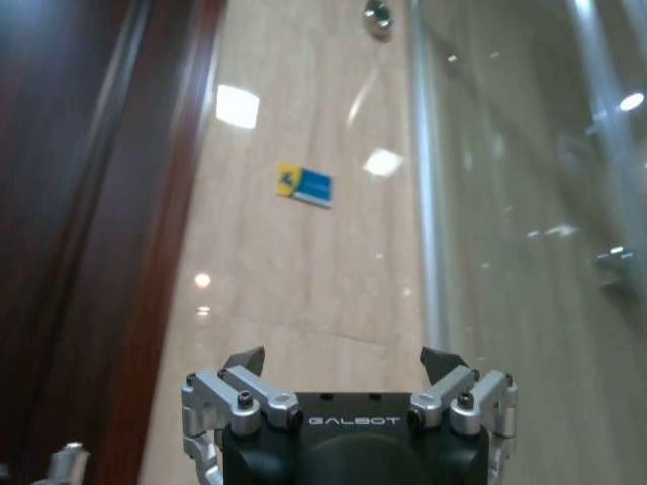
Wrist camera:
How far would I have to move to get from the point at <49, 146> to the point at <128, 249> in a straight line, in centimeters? 21.0cm
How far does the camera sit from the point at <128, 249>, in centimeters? 59.7cm
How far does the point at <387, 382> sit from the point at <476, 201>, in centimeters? 33.2cm
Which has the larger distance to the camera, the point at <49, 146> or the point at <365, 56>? the point at <365, 56>
